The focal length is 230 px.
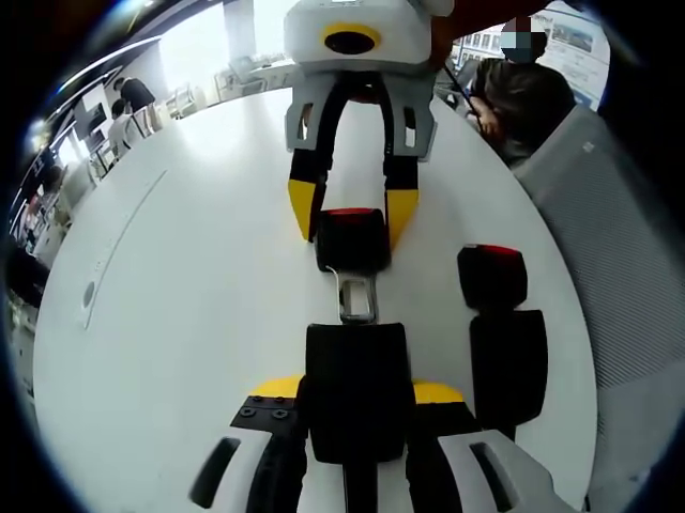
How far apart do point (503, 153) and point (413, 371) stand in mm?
925

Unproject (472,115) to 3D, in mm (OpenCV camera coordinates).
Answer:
(495, -652, 676)

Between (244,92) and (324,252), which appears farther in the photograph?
(244,92)

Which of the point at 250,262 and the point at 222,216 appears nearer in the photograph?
the point at 250,262

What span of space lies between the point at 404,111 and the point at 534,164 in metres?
0.246

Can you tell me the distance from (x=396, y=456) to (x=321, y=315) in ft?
0.314

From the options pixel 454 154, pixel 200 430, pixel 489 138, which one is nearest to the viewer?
pixel 200 430

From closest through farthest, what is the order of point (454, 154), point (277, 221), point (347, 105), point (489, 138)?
point (277, 221) < point (454, 154) < point (347, 105) < point (489, 138)

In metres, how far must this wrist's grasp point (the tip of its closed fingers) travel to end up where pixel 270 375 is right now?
0.054

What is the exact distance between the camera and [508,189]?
225mm

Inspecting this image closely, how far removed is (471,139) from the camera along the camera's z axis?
0.969ft

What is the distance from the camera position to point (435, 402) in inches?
2.96

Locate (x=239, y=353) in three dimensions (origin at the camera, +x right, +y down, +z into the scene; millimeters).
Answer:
(-74, 52, 126)

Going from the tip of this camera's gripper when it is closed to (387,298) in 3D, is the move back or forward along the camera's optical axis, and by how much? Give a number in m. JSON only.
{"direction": "forward", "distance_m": 0.033}

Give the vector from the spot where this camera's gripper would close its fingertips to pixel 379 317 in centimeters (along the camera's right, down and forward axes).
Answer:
(1.3, -3.0, 2.6)

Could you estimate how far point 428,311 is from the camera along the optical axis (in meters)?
0.143

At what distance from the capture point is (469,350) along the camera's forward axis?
129 millimetres

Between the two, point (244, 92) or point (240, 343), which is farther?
point (244, 92)

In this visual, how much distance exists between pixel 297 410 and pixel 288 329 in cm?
7.2

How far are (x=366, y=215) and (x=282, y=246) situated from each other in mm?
69

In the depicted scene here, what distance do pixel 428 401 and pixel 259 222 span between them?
7.14 inches

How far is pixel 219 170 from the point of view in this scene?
235 mm

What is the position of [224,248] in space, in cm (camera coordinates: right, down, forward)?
(-10.9, -2.0, 16.9)

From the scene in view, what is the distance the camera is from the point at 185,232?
0.591ft

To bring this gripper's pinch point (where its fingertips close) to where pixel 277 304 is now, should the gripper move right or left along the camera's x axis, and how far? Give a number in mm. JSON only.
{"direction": "left", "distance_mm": 54}

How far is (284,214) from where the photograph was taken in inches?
7.41

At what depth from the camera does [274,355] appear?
0.417ft
